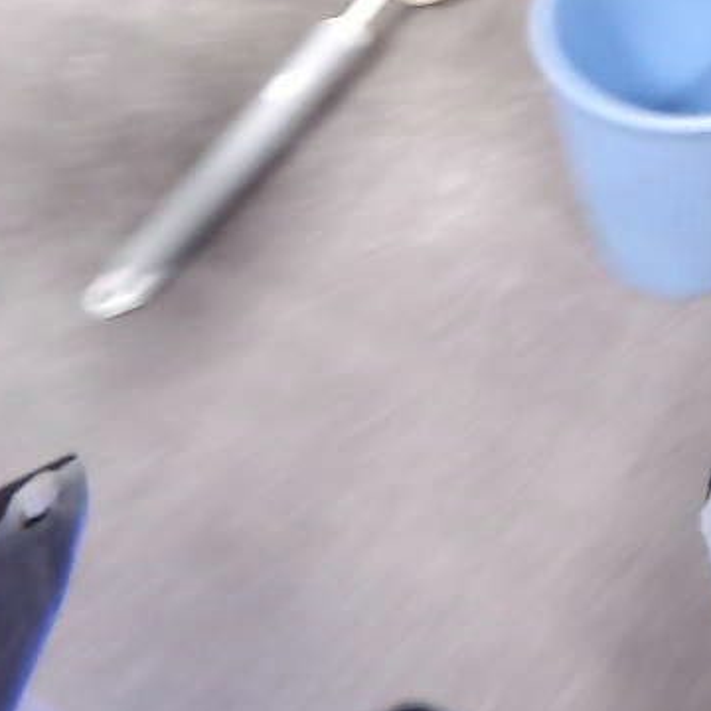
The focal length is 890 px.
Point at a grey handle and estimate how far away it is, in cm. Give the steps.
Pixel: (291, 97)
Edge pixels: (98, 315), (356, 24)
Size in the image = √((356 - 98)² + (315 - 24)²) = 389 px
Actual size ≈ 16.7 cm
Distance from the camera = focal length · actual size / size in the image = 890 · 16.7 / 389 = 38.2 cm
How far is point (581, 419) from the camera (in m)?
0.301
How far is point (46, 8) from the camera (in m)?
0.477
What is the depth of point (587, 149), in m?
0.249
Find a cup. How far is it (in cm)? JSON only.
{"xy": [698, 24], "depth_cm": 27.1}
